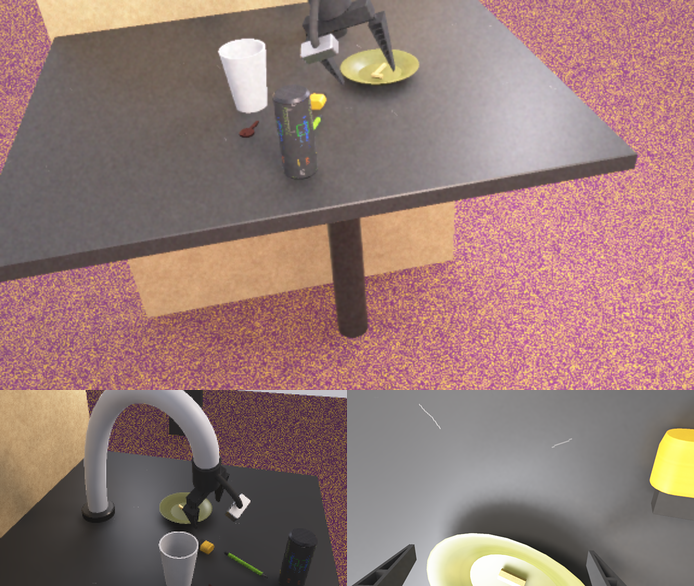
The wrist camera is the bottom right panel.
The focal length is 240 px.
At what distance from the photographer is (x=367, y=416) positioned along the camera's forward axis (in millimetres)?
165

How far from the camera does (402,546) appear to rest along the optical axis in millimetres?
234

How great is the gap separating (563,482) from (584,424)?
35mm

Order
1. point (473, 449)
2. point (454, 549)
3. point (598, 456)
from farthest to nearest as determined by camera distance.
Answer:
point (454, 549) → point (473, 449) → point (598, 456)

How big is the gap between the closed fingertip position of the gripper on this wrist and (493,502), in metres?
0.039

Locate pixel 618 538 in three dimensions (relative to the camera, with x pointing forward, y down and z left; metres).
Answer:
(0.144, 0.030, -0.058)

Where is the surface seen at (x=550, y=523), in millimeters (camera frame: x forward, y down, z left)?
(156, 23, -19)

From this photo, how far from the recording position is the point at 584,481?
0.133 m

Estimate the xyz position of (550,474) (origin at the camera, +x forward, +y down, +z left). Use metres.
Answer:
(0.138, -0.008, -0.017)

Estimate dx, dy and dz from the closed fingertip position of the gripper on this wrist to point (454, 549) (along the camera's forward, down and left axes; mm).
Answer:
(43, 8, 39)

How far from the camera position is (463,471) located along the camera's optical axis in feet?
0.524

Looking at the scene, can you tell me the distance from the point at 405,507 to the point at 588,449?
15.6cm

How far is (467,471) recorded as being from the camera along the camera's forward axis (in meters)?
0.159

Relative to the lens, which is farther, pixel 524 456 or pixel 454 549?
pixel 454 549

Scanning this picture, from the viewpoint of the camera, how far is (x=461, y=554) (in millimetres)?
188

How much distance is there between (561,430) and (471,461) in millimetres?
62

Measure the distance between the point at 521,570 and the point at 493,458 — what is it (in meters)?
0.090

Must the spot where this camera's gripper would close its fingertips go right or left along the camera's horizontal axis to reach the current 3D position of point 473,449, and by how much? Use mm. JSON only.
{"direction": "left", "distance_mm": 18}

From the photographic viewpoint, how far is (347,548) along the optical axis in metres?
0.277

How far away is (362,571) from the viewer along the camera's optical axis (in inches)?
11.60

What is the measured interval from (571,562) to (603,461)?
7.8cm

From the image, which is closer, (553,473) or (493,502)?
(553,473)

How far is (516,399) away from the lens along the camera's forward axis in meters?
0.124

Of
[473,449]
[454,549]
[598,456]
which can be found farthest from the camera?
[454,549]

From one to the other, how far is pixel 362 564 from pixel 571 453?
28.4 cm
